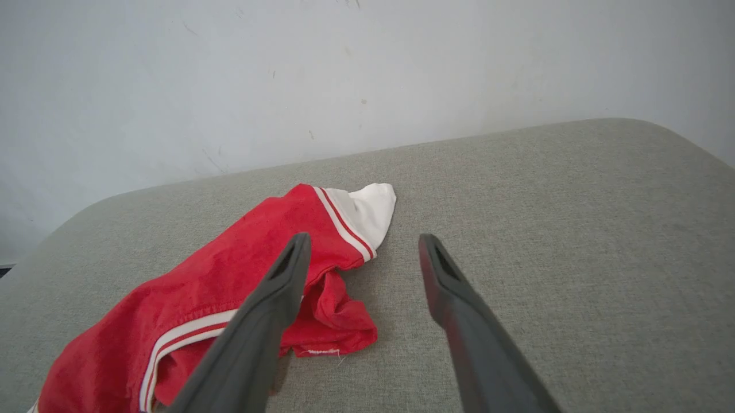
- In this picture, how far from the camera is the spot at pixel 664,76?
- about 45.0 cm
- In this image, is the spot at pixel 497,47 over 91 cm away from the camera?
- no
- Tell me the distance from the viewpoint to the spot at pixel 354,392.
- about 19.1 cm
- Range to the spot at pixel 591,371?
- about 17.1 cm
